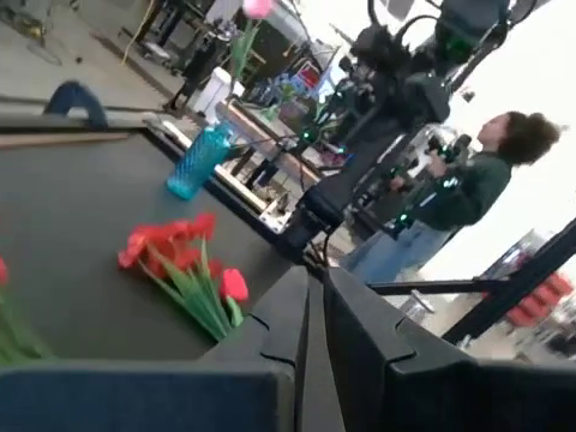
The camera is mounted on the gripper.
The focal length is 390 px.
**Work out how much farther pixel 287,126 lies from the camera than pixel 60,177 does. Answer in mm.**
With pixel 60,177 set to zero depth, pixel 287,126 sits at 1747mm.

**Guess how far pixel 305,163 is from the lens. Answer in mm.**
As far as I can tell, pixel 305,163 is 1781mm from the camera.

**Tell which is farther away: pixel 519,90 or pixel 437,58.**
In terms of distance to the camera, between pixel 519,90 and pixel 437,58 the larger belongs to pixel 519,90.

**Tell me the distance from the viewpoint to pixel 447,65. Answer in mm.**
The range from the camera to pixel 447,65 is 466mm.

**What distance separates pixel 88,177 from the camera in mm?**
In camera coordinates, pixel 88,177 has a depth of 501mm.

